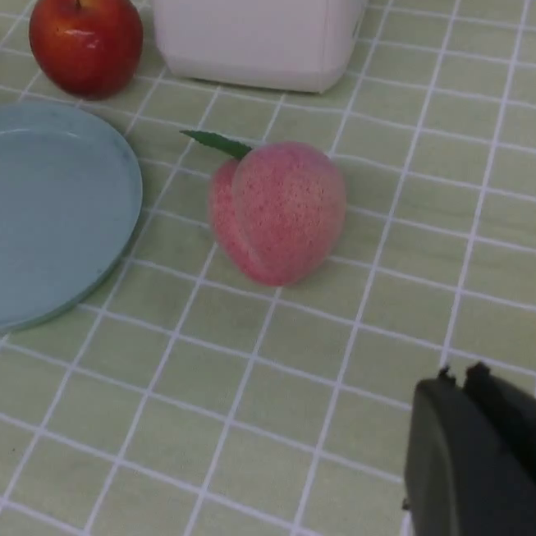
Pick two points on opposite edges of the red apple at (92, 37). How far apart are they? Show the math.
Physical span ≈ 7.8 cm
Edges: (28, 31), (141, 43)
Apparent span = √((141 - 28)² + (43 - 31)²) = 114 px
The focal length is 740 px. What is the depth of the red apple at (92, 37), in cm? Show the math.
Depth = focal length × physical span / apparent span = 740 × 7.8 / 114 = 50.6 cm
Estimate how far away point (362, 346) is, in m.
0.410
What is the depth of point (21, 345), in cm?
44.3
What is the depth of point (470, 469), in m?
0.086
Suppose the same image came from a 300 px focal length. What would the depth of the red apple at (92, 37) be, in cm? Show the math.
Depth = focal length × physical span / apparent span = 300 × 7.8 / 114 = 20.5 cm
